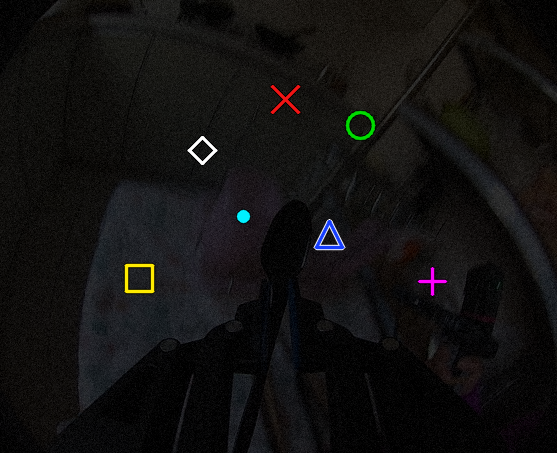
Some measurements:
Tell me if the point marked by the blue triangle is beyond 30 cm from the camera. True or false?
true
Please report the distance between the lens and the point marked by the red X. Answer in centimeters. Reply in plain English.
The point marked by the red X appears at a camera distance of 84.0 cm.
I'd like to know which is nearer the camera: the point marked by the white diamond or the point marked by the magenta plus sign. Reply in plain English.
Looking at the point marked by the white diamond and the point marked by the magenta plus sign, what sits nearer the lens is the point marked by the magenta plus sign.
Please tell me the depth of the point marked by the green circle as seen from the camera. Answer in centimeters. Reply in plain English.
The camera's distance to the point marked by the green circle comes out to 102.5 cm.
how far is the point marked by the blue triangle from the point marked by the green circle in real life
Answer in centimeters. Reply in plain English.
Measured in 3D, the distance from the point marked by the green circle to the point marked by the blue triangle is 84.7 cm.
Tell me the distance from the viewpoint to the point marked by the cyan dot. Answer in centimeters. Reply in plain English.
The camera is separated from the point marked by the cyan dot by 18.1 cm.
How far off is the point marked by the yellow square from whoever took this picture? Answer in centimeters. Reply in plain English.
The camera is separated from the point marked by the yellow square by 23.0 cm.
